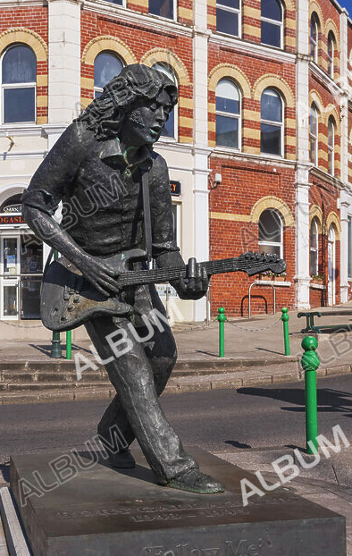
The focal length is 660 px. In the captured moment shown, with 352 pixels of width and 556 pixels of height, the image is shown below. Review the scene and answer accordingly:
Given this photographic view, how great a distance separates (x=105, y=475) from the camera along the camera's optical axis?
12.6ft

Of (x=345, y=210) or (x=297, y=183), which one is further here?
(x=345, y=210)

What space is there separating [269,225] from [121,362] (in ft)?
63.6

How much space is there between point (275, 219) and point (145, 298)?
19.3 m

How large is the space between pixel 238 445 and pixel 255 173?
16272mm

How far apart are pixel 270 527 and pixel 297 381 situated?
9.27 metres

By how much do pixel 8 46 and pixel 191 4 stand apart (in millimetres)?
6077

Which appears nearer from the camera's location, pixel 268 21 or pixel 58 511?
pixel 58 511

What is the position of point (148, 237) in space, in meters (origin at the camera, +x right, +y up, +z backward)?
(-0.16, 0.23, -3.76)

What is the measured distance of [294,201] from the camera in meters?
23.1

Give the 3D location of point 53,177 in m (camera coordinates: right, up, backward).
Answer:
(-0.72, 0.58, -3.87)

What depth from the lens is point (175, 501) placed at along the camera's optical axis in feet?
10.7

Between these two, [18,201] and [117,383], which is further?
[18,201]

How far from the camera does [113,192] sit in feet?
12.6

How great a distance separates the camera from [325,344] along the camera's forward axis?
1582 centimetres

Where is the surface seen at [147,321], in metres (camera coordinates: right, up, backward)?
(-0.16, -0.25, -3.80)

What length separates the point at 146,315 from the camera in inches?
150

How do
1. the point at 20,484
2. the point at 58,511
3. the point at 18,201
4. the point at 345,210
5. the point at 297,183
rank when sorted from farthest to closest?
1. the point at 345,210
2. the point at 297,183
3. the point at 18,201
4. the point at 20,484
5. the point at 58,511

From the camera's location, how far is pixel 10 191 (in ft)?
60.9

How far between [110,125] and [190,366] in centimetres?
923

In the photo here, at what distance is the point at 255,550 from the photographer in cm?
292

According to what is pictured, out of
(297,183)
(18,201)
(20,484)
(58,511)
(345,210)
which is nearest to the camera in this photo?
(58,511)

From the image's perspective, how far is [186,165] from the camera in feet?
67.4
